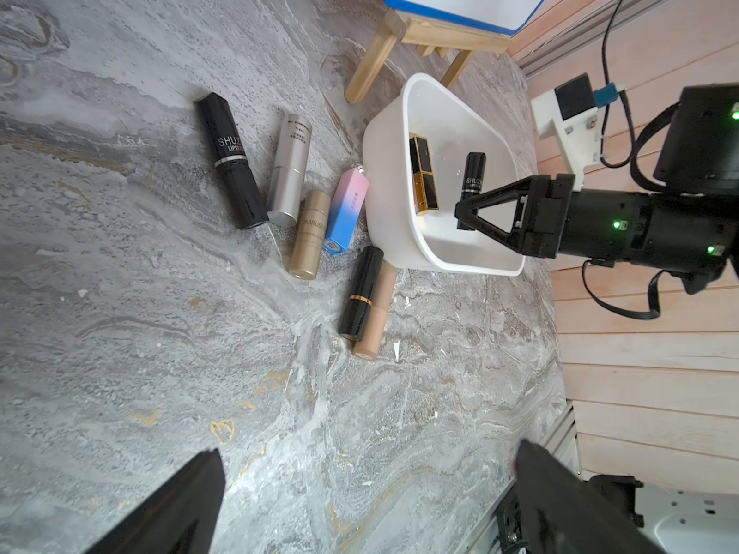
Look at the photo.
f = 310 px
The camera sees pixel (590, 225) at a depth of 252 millimetres.
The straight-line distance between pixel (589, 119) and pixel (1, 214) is 372 millimetres.
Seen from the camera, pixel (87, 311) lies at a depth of 149 millimetres.
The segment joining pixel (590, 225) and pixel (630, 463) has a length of 645 millimetres.
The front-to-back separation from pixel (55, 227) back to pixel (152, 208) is 29 millimetres.
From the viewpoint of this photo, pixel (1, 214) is 134 millimetres away.
